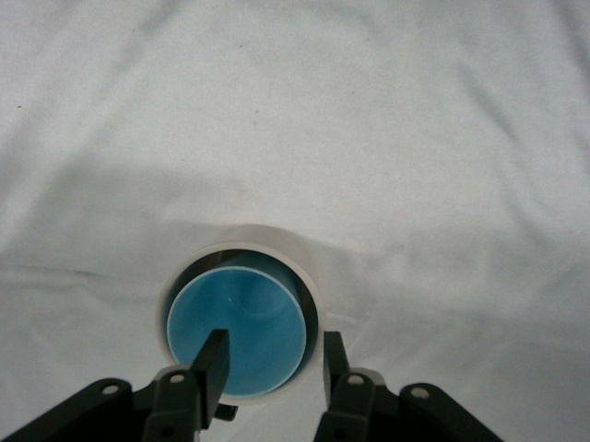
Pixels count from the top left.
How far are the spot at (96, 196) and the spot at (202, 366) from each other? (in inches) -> 7.8 in
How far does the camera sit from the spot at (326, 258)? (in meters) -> 0.271 m
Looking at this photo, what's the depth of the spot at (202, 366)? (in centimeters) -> 12.9 cm
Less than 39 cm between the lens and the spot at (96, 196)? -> yep
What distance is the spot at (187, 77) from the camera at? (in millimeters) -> 256 mm
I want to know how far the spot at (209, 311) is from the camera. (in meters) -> 0.232 m
